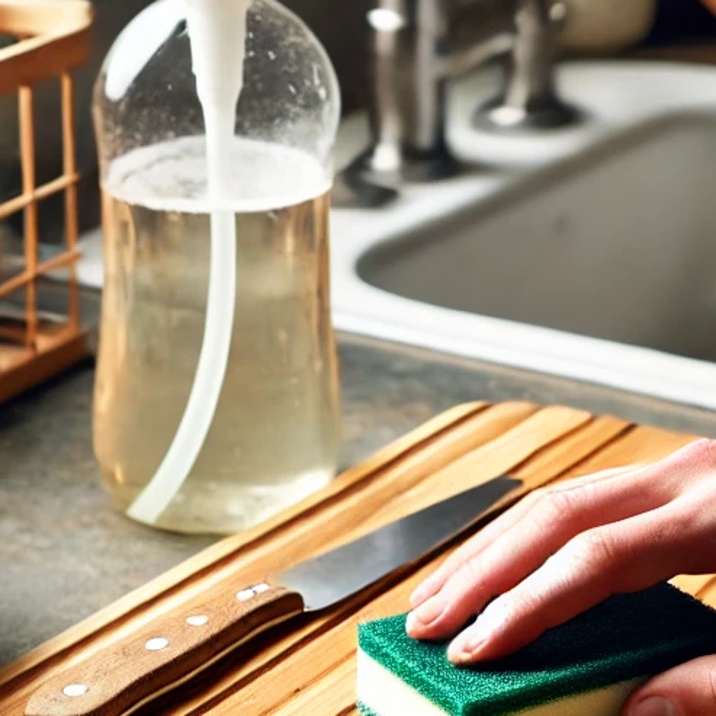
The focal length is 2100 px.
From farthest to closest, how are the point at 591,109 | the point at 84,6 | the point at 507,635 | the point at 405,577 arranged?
the point at 591,109, the point at 84,6, the point at 405,577, the point at 507,635

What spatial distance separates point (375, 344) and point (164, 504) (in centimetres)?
28

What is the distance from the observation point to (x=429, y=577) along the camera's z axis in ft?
2.81

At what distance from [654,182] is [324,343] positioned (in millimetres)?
775

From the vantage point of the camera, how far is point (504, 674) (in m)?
0.77

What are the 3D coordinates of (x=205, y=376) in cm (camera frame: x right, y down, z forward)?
(-7, 1, 98)

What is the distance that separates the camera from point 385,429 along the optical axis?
1.14 meters

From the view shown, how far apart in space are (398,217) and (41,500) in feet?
1.67

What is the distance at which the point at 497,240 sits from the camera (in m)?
1.56

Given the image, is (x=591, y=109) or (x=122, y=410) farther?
(x=591, y=109)

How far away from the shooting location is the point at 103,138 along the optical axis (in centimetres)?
104

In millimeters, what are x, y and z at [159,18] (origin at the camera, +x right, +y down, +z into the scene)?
(-93, -159, 996)

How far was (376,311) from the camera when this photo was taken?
1.30 meters

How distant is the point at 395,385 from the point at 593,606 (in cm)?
41

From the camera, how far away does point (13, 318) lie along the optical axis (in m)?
1.26

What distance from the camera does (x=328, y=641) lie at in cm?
88

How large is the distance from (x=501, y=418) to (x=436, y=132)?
51 cm

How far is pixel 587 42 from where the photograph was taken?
6.16ft

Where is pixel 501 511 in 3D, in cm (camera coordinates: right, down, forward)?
(7, 7, 100)

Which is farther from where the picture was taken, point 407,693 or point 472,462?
point 472,462

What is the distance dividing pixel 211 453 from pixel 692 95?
90 centimetres

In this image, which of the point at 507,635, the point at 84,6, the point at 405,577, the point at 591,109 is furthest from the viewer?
the point at 591,109

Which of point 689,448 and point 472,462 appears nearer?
point 689,448
